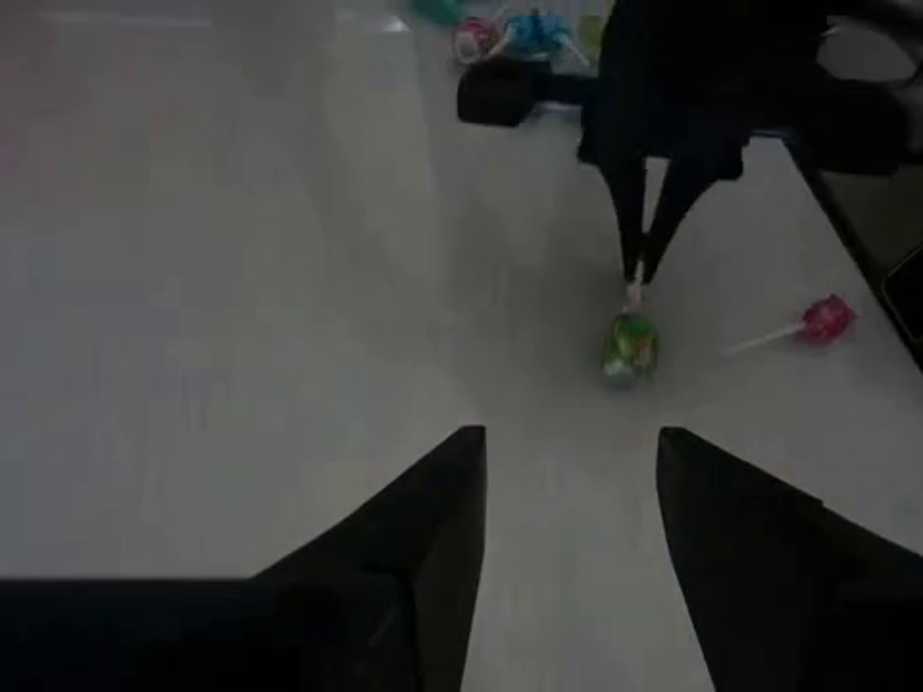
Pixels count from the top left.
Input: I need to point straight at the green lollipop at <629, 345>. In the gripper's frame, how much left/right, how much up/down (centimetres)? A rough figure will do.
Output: The gripper should go 4 cm right and 4 cm down.
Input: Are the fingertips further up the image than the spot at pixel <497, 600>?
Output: Yes.
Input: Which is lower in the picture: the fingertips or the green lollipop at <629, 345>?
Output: The fingertips are lower in the picture.
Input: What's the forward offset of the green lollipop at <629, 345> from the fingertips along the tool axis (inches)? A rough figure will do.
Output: About 7 in along the axis.
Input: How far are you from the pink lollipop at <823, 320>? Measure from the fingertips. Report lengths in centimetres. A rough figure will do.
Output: Distance is 26 cm.
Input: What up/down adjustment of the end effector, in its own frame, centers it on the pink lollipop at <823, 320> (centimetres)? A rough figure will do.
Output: In the gripper frame, the vertical correction needed to align with the pink lollipop at <823, 320> is 4 cm down.
